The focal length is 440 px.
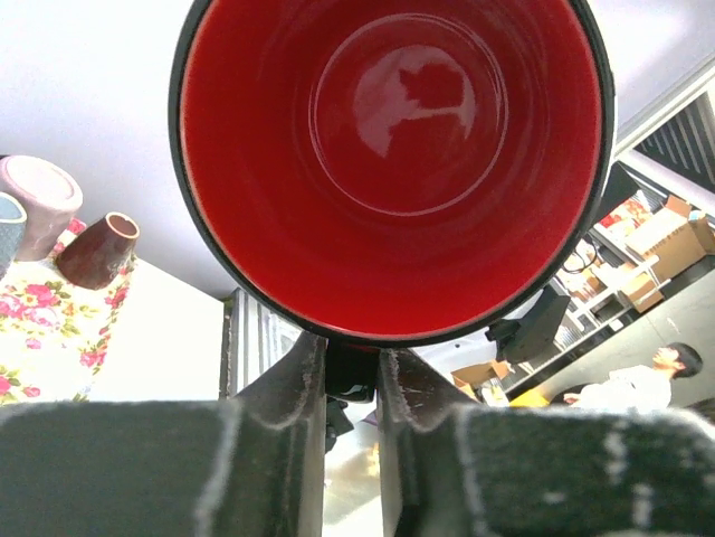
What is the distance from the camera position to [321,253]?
133mm

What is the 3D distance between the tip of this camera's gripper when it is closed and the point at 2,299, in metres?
0.471

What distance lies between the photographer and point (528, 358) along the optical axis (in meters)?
0.514

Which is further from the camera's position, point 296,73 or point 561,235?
point 296,73

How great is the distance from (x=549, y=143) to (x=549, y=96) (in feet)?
0.035

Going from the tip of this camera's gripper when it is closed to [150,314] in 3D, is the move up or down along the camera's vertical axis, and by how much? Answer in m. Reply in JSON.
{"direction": "down", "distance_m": 0.040}

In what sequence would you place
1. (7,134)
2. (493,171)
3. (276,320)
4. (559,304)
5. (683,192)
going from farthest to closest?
(683,192)
(276,320)
(7,134)
(559,304)
(493,171)

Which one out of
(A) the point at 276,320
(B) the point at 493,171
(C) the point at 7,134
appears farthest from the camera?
(A) the point at 276,320

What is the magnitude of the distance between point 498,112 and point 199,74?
8.0 centimetres

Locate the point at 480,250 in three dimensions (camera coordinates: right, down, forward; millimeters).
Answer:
(33, -6, 121)

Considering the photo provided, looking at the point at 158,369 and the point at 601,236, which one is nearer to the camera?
the point at 158,369

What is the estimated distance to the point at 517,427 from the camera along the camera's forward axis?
0.033 metres

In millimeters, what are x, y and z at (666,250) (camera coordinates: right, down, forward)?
(2087, -149, 2957)

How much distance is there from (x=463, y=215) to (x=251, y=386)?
0.266 ft

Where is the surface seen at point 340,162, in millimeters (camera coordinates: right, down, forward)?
(-7, -37, 147)

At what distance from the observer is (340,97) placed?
0.460 feet

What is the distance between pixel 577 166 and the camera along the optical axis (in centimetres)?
9.3

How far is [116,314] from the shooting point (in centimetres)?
52.6

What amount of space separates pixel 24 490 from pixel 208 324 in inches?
26.41

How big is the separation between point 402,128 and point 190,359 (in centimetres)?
53.8

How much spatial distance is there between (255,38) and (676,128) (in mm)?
3892

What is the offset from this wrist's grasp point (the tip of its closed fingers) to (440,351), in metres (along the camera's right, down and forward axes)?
(0.094, 0.075, 0.360)

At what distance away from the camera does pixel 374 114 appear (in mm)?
141

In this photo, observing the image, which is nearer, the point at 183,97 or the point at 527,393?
the point at 183,97

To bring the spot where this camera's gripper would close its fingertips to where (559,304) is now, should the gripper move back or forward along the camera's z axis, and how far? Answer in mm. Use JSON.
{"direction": "forward", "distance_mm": 310}

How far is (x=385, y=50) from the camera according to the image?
131 millimetres

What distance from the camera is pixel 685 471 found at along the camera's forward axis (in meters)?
0.031
